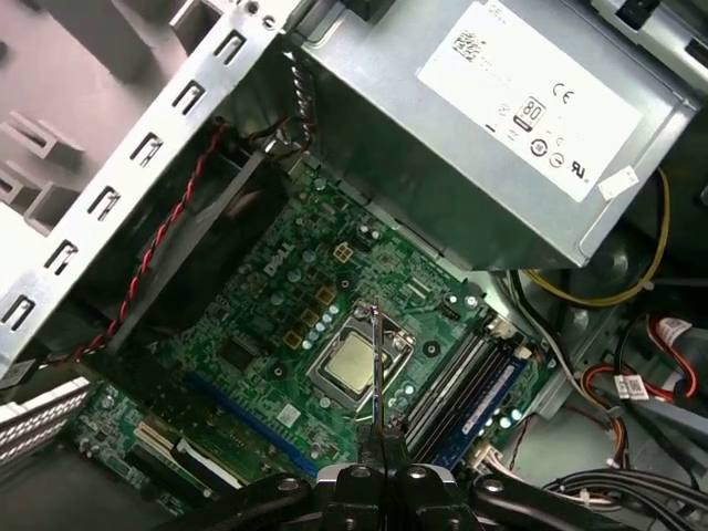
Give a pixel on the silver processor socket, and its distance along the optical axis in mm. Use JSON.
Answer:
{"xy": [349, 368], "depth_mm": 294}

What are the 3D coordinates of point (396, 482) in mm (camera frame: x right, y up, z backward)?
(11, -54, -111)

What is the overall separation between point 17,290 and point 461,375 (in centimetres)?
24.9

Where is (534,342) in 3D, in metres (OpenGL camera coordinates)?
(0.127, -0.051, -0.306)

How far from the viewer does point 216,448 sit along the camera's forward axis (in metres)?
0.233

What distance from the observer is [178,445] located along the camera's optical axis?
233 millimetres

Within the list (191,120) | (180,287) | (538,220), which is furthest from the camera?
(180,287)

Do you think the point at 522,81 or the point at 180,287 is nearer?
the point at 522,81

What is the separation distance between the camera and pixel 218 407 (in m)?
0.272

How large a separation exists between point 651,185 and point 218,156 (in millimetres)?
238

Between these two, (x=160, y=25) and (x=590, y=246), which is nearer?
(x=590, y=246)

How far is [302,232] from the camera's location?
0.300 metres

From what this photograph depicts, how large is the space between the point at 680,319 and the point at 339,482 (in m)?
0.245

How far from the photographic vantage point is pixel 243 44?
0.476 feet

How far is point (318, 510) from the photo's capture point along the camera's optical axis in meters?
0.103

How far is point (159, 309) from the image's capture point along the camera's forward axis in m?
0.184

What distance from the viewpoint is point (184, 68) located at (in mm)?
142
